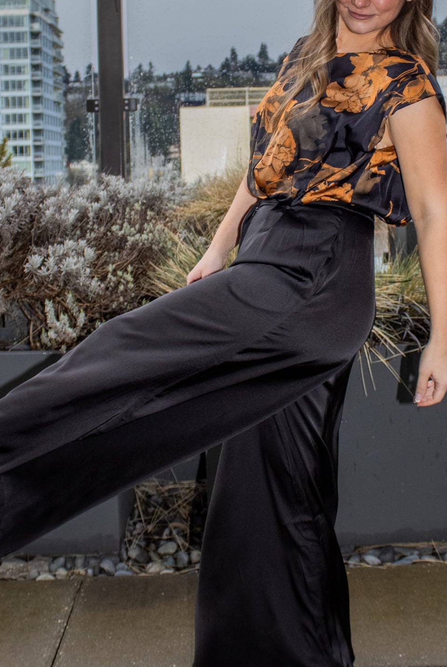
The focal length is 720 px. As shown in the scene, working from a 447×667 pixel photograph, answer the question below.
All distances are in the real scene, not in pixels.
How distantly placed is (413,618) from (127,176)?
13.8 feet

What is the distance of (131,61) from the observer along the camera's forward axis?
5572 mm

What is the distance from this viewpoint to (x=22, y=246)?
306 centimetres

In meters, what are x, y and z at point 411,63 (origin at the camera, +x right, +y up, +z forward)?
(0.44, 0.63, 1.67)

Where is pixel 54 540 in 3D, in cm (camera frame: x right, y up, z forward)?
(-63, -77, 270)

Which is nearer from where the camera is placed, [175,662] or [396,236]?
[175,662]

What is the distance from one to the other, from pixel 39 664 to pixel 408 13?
2.03 metres

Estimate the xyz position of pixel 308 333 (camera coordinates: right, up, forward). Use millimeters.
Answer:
(180, 0, 1543)

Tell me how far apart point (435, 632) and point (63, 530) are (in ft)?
4.34

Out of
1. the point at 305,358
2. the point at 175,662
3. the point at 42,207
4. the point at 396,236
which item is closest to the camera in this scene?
the point at 305,358

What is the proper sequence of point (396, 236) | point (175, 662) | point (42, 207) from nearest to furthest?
1. point (175, 662)
2. point (42, 207)
3. point (396, 236)

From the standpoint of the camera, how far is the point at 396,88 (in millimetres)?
1627

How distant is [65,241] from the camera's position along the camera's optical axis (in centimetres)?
295

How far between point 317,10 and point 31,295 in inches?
65.2

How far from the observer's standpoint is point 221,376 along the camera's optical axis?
1.50 metres

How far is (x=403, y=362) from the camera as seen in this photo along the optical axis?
109 inches

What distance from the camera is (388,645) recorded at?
221 cm

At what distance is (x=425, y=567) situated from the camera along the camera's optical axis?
106 inches

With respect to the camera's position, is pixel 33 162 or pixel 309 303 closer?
pixel 309 303

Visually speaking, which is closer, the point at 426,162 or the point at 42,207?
the point at 426,162

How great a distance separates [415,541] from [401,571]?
19 centimetres

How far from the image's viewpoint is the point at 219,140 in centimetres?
575

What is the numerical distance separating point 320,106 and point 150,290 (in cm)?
182
